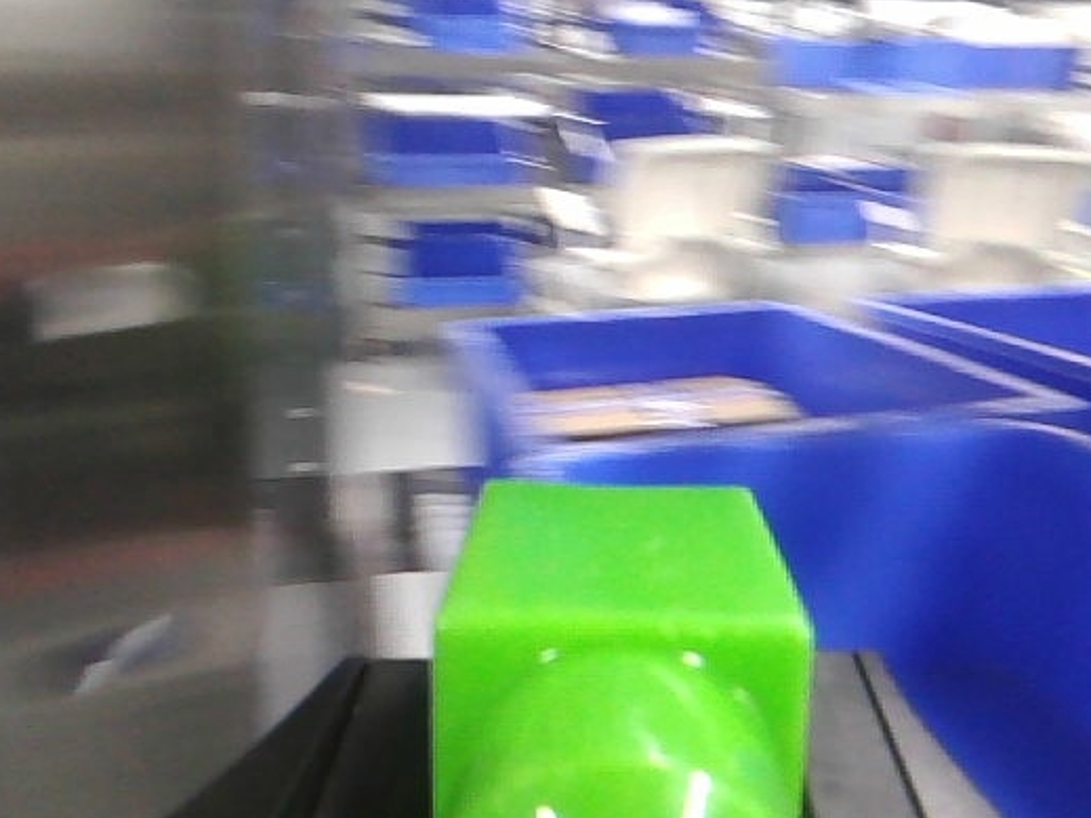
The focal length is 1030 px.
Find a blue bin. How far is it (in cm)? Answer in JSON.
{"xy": [1079, 598], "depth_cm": 58.0}
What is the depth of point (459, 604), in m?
0.090
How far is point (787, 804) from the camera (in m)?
0.083
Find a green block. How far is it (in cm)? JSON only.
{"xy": [616, 566], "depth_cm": 9.9}
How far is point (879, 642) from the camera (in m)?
0.627
